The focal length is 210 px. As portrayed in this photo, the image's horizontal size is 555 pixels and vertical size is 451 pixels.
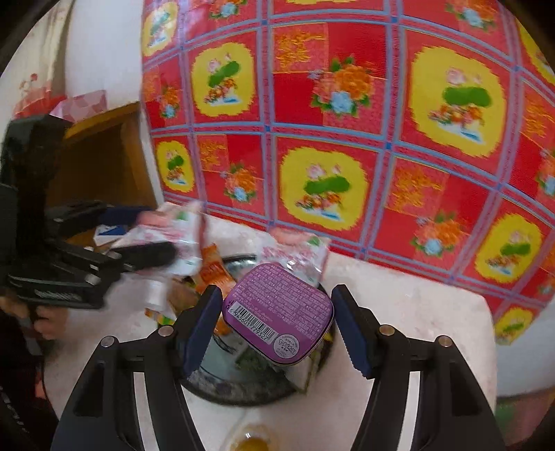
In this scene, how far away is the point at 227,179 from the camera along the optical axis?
331 millimetres

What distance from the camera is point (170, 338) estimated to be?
0.068 meters

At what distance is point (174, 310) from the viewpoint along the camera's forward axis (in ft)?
0.549

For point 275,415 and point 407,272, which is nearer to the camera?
point 275,415

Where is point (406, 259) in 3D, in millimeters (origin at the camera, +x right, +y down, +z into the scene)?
(176, 37, 253)

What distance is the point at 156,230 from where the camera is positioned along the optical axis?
0.502 feet

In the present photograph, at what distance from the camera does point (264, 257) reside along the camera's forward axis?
21.6 cm

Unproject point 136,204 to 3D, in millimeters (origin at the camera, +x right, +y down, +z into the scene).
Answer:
(-370, -75, 467)

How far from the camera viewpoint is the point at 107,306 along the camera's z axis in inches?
7.95

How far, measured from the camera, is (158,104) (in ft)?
0.993

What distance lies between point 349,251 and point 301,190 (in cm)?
11.1

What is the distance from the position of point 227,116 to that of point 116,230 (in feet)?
1.650

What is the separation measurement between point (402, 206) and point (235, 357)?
0.795 feet

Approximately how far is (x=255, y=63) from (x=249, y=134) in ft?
0.328

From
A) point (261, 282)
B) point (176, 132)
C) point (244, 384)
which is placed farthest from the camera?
point (176, 132)

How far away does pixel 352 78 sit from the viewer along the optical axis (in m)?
0.168

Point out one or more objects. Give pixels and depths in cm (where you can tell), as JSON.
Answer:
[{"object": "flat purple tin", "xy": [278, 312], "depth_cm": 10.7}, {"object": "wooden cabinet", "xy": [101, 160], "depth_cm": 45.1}, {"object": "pink pouch", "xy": [298, 250], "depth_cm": 21.7}, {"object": "orange packet", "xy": [212, 271], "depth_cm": 21.6}, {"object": "pale table", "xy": [416, 312], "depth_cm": 19.7}, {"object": "small yellow jelly cup", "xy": [253, 442]}]

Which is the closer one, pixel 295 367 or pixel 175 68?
pixel 295 367
